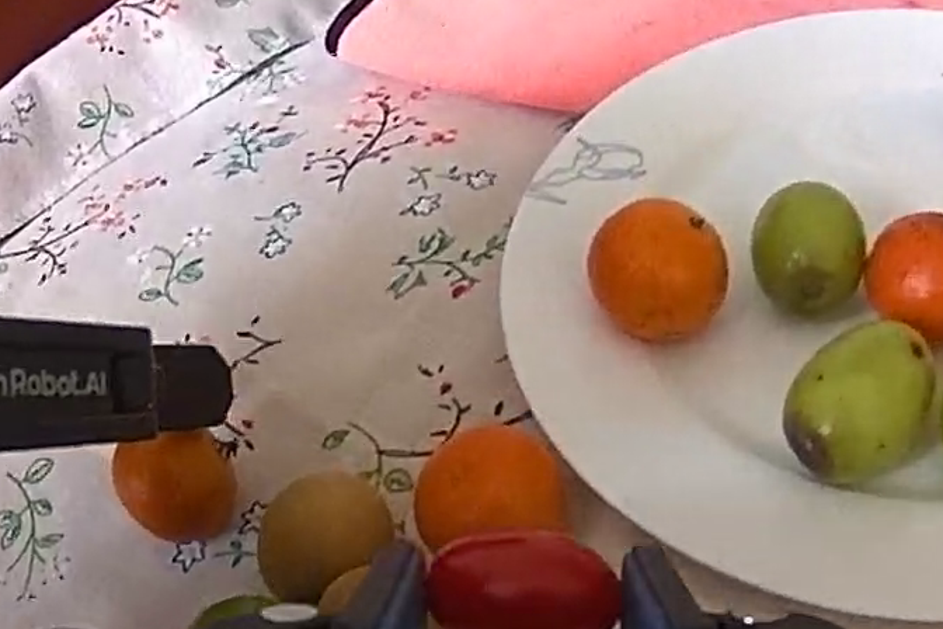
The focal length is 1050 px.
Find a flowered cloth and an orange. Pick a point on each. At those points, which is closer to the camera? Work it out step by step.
Flowered cloth: at (302, 256), depth ≈ 30.8 cm
Orange: at (653, 261), depth ≈ 22.9 cm
Depths: 22.9 < 30.8
Closer to the camera: orange
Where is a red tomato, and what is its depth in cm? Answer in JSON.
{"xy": [504, 591], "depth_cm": 13.4}
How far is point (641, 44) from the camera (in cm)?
31.7
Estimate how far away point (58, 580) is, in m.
0.24
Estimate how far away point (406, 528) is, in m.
0.23
